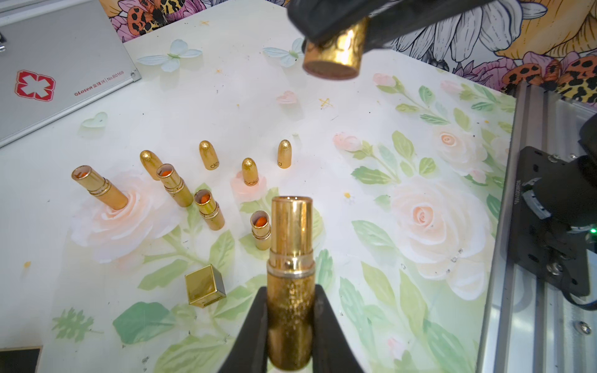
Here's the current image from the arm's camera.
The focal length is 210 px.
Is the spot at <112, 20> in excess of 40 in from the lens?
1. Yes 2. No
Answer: 2
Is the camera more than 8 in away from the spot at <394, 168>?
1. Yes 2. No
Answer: 1
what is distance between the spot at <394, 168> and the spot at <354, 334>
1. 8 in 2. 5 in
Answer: 1
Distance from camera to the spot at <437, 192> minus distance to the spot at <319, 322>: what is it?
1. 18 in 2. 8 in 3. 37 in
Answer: 2
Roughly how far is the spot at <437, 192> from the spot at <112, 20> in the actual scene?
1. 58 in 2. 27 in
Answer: 2
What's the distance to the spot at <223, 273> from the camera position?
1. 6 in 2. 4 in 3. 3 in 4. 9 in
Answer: 4
